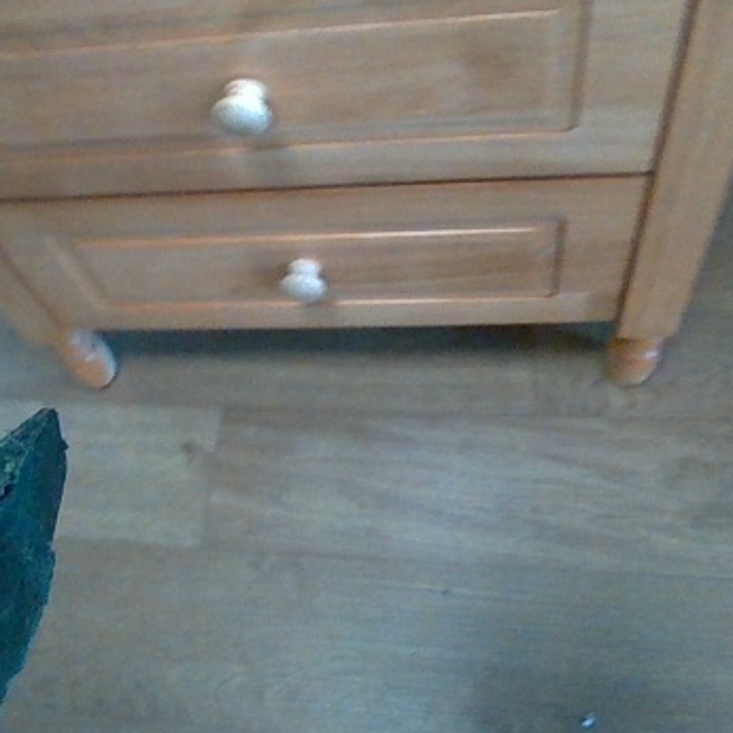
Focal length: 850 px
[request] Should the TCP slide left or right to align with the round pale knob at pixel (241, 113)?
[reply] Confirmed: left.
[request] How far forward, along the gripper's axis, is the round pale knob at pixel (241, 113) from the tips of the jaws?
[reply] 27 centimeters more.
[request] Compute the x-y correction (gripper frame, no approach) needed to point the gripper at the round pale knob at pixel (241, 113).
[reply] Move the gripper 5 centimeters to the left and 7 centimeters down.
